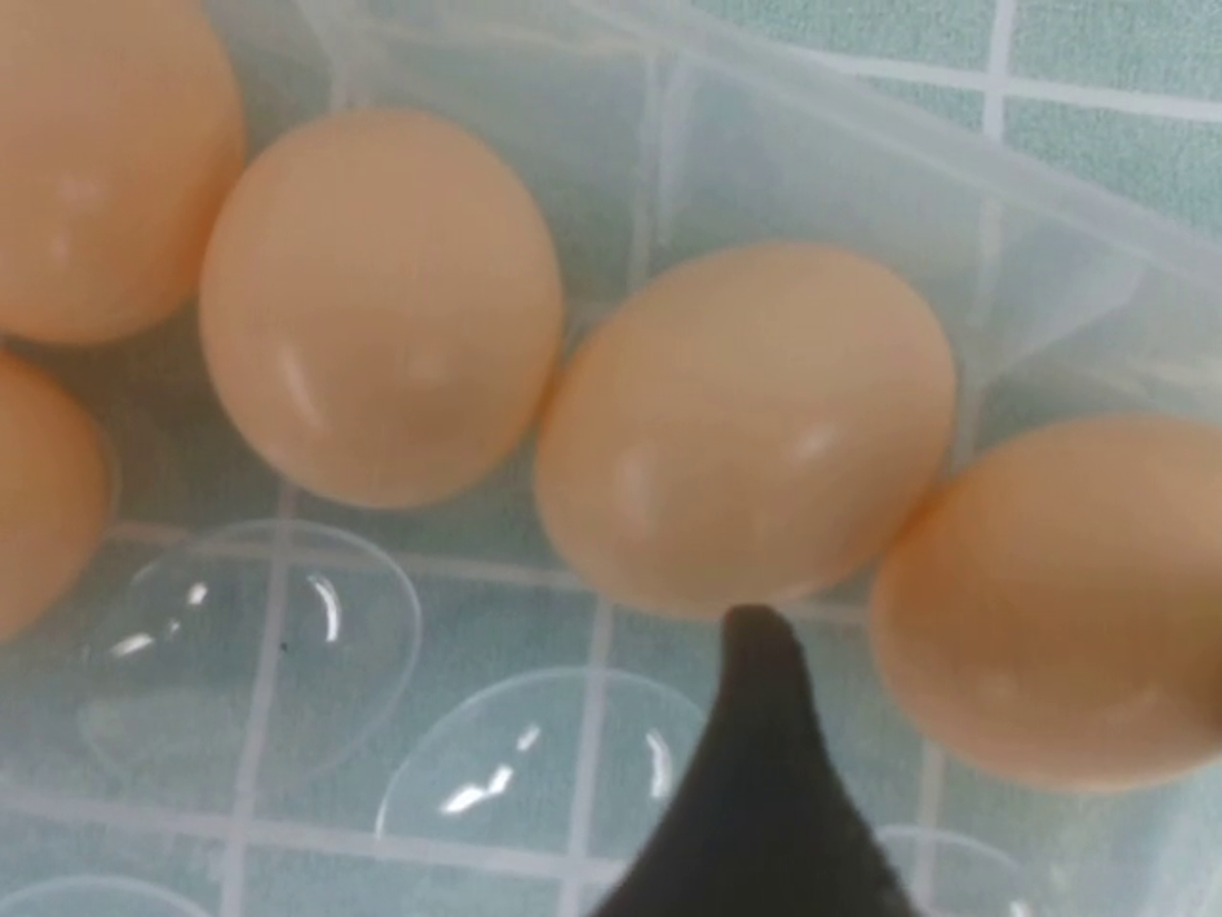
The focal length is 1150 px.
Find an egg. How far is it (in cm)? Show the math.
Location: (1051, 595)
Edge pixels: (1046, 426), (1046, 788)
Apparent span = 788 - 426 = 362 px
Actual span ≈ 4.3 cm
Depth = focal length · actual span / apparent span = 1150 · 4.3 / 362 = 13.7 cm
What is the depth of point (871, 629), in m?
0.151
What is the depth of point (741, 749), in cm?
8.4
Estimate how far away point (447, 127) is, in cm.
14.5
